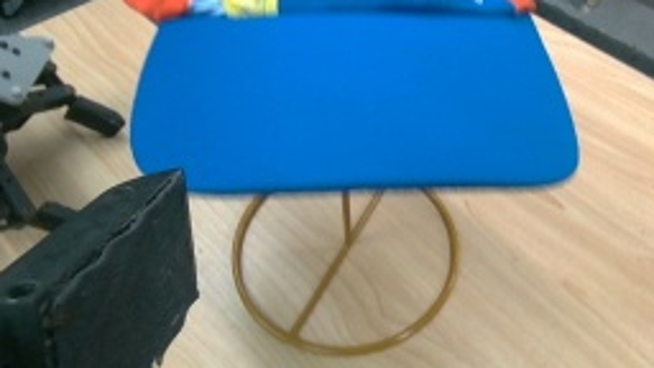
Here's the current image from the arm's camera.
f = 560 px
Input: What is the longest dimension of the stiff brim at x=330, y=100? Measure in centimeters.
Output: Somewhere around 13.6 cm.
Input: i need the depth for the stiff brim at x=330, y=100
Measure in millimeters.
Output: 164 mm.
